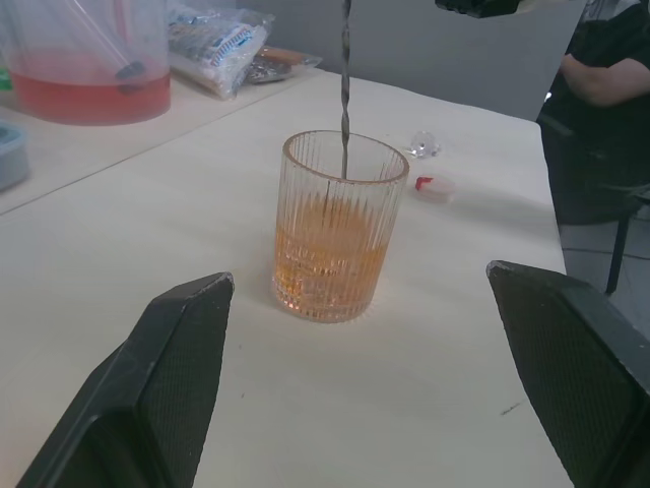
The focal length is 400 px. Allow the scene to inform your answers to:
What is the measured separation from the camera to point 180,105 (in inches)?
20.24

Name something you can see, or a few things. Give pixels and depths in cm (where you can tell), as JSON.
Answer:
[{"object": "desk", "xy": [123, 245]}, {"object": "cap", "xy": [432, 185], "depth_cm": 41.4}]

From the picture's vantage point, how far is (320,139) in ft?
0.779

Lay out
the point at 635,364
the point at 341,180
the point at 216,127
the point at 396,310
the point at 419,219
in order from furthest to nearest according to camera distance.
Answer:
the point at 216,127, the point at 419,219, the point at 396,310, the point at 341,180, the point at 635,364

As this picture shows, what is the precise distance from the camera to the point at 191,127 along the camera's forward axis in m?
0.469

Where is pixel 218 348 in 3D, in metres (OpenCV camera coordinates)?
(-0.024, 0.024, 0.089)

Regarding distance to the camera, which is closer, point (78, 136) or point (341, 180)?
point (341, 180)

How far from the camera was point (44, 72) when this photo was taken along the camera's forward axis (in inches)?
15.60

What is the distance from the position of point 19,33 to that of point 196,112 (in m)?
0.185

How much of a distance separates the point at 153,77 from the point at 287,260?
1.037 feet

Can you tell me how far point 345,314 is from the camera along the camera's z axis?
243 mm

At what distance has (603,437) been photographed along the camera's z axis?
62mm

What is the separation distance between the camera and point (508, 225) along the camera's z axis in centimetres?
37.5

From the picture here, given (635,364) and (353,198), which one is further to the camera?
(353,198)

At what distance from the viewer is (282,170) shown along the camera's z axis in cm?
22.5

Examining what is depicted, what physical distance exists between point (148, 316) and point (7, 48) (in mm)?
487

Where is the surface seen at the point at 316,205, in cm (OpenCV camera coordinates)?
(-0.6, -1.8, 21.3)
